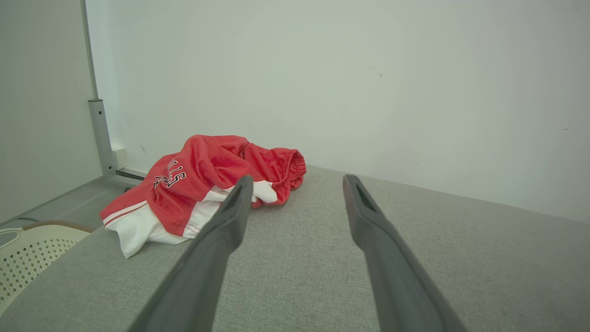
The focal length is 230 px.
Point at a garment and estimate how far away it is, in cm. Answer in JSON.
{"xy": [202, 180], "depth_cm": 29.1}
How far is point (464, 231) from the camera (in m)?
0.34
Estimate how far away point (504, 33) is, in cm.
55.4
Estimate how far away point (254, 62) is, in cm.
71.0
